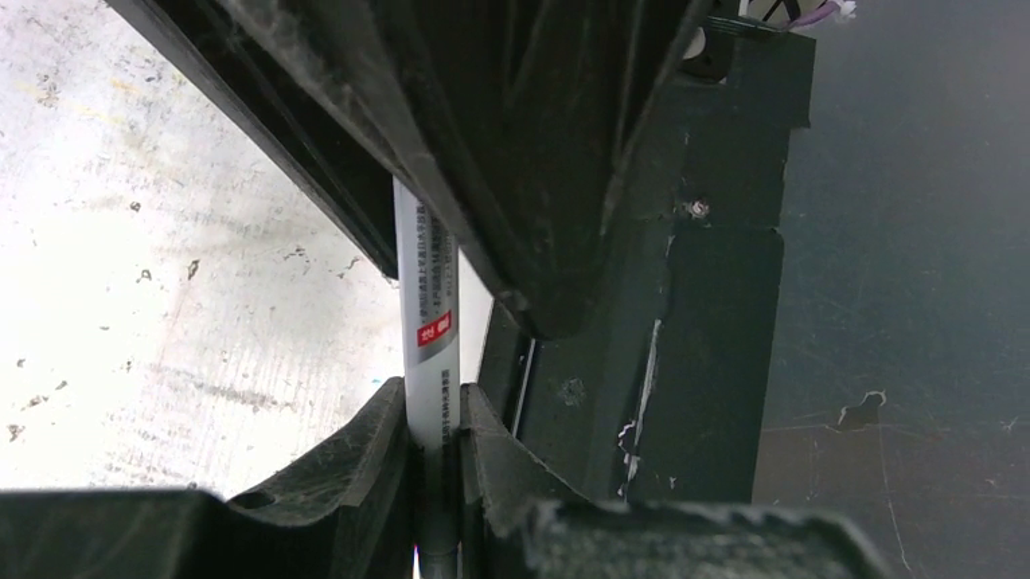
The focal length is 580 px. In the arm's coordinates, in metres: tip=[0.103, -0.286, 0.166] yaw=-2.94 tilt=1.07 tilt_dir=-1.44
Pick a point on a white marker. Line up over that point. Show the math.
White marker: pixel (425, 246)
Spot straight below the gripper: (436, 392)
Offset right in the image ≈ -0.007 m
Offset up in the image ≈ 0.019 m
Image right, in the arm's axes = (cos(yaw), sin(yaw)) = (cos(-2.94), sin(-2.94)) = (-0.980, -0.200)
Image up, in the arm's axes = (-sin(yaw), cos(yaw)) = (0.200, -0.980)
Move = offset right · image right + offset up · image up = -0.007 · (-0.980, -0.200) + 0.019 · (0.200, -0.980) = (0.011, -0.017) m
Target = tip + move = (0.103, -0.286) + (0.011, -0.017) = (0.114, -0.303) m
Distance to move = √(0.011² + (-0.017)²) = 0.02025 m
Already lined up (within 0.02 m)? 0.02025 ≥ 0.02, so no
